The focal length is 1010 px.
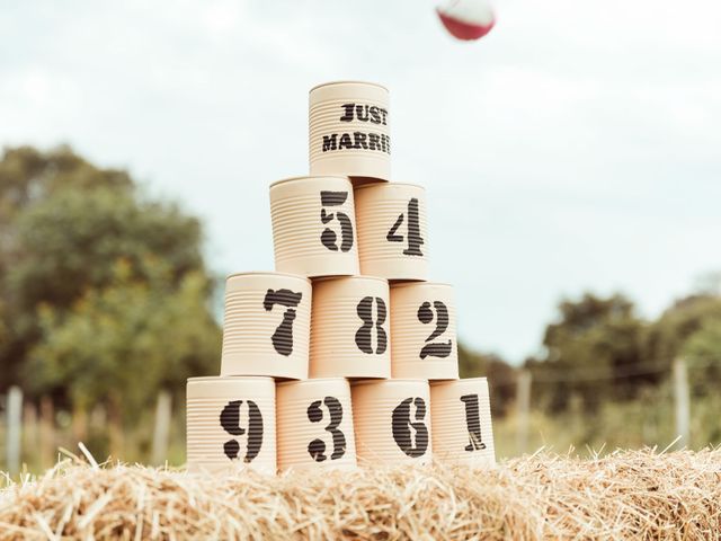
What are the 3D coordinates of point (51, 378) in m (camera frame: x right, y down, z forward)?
(-5.60, 1.95, 18.39)

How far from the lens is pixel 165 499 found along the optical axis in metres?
2.69

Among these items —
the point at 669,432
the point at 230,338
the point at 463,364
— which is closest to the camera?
the point at 230,338

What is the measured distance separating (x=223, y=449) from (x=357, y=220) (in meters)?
1.10

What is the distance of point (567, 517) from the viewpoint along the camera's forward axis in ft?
10.7

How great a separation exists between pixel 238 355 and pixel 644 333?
21.8 meters

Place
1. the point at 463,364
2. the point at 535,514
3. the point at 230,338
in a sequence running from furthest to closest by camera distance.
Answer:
the point at 463,364, the point at 230,338, the point at 535,514

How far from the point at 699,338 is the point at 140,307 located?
9.89 meters

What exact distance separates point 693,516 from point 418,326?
1.22 metres

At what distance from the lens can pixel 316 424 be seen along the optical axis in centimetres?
347

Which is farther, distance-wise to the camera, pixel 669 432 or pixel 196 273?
pixel 196 273

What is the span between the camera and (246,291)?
11.8 ft

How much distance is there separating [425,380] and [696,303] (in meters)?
24.0

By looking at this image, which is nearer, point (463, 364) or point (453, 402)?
point (453, 402)

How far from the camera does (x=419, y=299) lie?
13.1 feet

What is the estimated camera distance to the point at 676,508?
3.61 m

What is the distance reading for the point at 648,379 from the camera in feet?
75.6

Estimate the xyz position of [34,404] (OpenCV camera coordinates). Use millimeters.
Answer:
(-7707, 3155, 23984)

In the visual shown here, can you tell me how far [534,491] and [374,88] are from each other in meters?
1.76

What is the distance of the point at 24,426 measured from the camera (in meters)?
16.6

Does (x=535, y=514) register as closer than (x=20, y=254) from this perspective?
Yes

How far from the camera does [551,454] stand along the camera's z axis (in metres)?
4.39

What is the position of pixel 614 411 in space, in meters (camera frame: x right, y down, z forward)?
(3.87, 2.15, 15.45)
